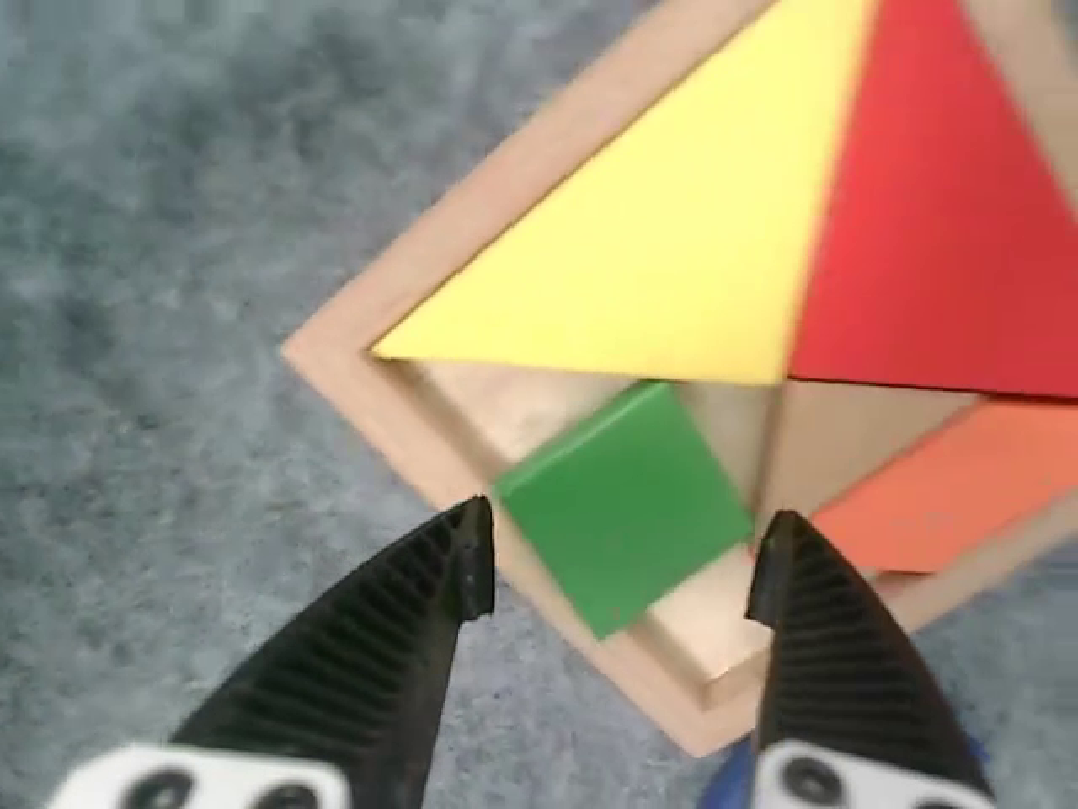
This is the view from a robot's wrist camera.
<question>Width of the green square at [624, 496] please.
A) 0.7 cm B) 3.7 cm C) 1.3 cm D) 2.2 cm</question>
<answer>B</answer>
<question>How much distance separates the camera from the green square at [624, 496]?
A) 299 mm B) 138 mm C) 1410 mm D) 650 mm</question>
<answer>B</answer>
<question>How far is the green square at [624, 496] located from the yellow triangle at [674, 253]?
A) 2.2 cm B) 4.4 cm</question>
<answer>B</answer>
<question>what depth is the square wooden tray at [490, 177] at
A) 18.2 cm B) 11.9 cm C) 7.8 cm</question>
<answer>B</answer>
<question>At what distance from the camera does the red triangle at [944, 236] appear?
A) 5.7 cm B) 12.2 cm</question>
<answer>B</answer>
